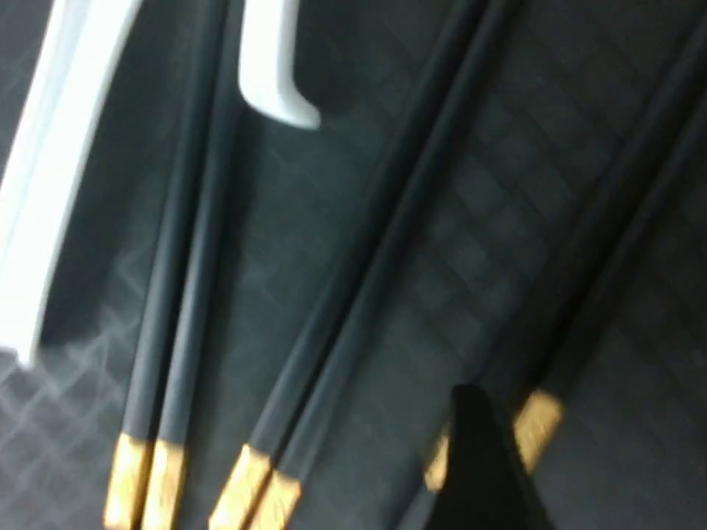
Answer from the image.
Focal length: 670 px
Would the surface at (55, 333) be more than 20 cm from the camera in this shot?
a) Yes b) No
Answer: b)
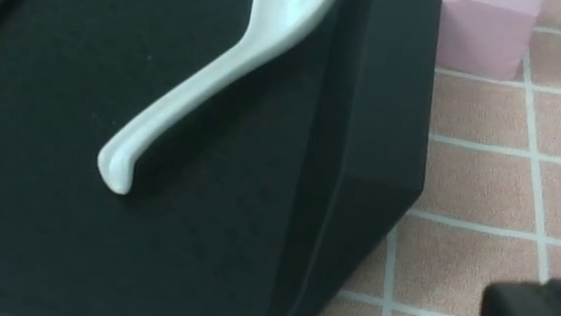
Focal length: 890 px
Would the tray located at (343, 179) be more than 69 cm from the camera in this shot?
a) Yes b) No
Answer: b)
